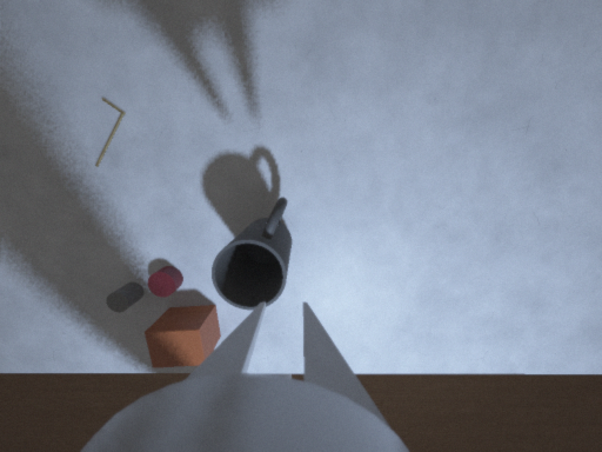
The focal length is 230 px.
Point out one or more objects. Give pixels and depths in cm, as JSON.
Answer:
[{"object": "hex key", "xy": [113, 131], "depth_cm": 27.2}, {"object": "mug", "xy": [254, 263], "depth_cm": 29.6}, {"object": "block", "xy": [184, 336], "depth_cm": 27.1}, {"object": "cylinder", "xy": [165, 281], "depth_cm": 29.3}]

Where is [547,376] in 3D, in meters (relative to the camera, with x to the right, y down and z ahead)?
(1.176, 0.716, 1.086)

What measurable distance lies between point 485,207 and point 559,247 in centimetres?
12.0

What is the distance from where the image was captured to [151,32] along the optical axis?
25.4cm

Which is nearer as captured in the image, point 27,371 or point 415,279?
point 415,279

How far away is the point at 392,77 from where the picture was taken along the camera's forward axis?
26.2 cm

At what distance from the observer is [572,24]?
250mm

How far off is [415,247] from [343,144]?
0.166m

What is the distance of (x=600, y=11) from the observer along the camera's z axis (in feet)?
0.811

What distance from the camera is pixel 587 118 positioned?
27.0 cm

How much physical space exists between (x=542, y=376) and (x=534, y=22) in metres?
1.545

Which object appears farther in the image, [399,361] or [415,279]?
[399,361]

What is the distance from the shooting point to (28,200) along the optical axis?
0.293m

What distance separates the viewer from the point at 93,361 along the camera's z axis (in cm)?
34.3

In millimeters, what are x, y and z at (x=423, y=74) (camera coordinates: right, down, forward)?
(141, -173, 261)

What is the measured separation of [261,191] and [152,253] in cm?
17.3

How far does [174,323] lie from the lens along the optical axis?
285 mm

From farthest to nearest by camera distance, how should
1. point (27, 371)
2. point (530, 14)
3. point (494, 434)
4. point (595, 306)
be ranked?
point (494, 434), point (27, 371), point (595, 306), point (530, 14)
